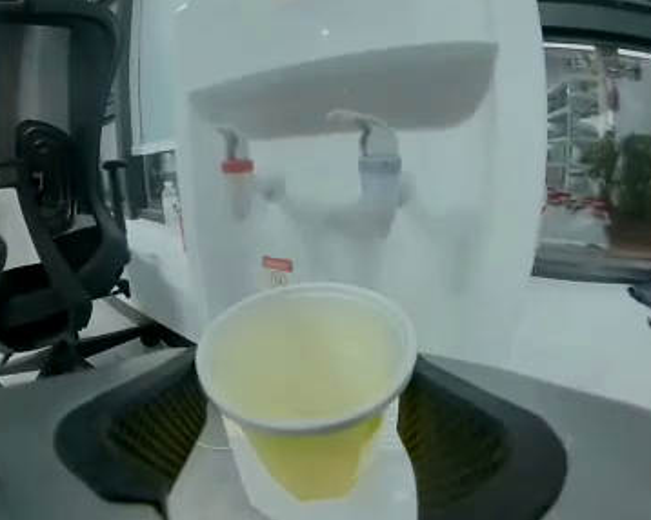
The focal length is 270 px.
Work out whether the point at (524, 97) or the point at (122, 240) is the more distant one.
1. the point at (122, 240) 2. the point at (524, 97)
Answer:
1.
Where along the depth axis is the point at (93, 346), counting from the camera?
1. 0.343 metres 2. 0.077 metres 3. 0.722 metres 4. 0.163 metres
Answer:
3.
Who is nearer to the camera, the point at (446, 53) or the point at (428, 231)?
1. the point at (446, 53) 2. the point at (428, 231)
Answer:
1.
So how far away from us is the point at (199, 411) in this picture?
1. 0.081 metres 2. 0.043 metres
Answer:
1.
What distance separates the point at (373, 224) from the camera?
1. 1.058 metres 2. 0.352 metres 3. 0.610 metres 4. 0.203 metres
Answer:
4.
